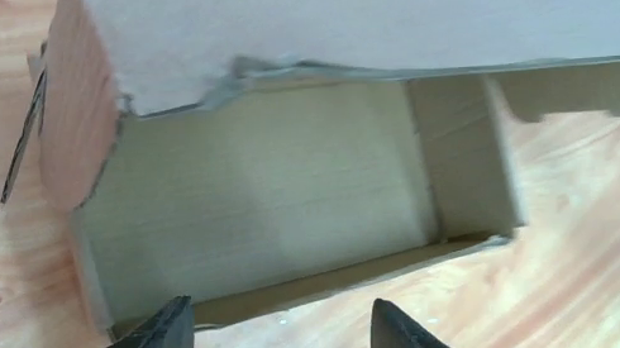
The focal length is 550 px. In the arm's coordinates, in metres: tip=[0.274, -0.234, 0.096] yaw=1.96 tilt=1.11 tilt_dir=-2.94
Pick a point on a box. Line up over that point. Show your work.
Box: pixel (333, 171)
Going straight down, the gripper lands at: (220, 319)
Error right in the picture ≈ 0.057 m
Error up in the picture ≈ 0.072 m
Picture right, in the arm's axes = (cos(yaw), sin(yaw)) = (cos(1.96), sin(1.96)) = (-0.379, 0.925)
Picture up, in the arm's axes = (-sin(yaw), cos(yaw)) = (-0.925, -0.379)
Move = error right * picture right + error up * picture up = 0.057 * (-0.379, 0.925) + 0.072 * (-0.925, -0.379) = (-0.088, 0.025) m
Goal = tip + move = (0.274, -0.234) + (-0.088, 0.025) = (0.186, -0.209) m
Length of the move = sqrt((-0.088)^2 + 0.025^2) = 0.091 m
Lined up before the move (within 0.02 m)? 0.091 >= 0.02, so no
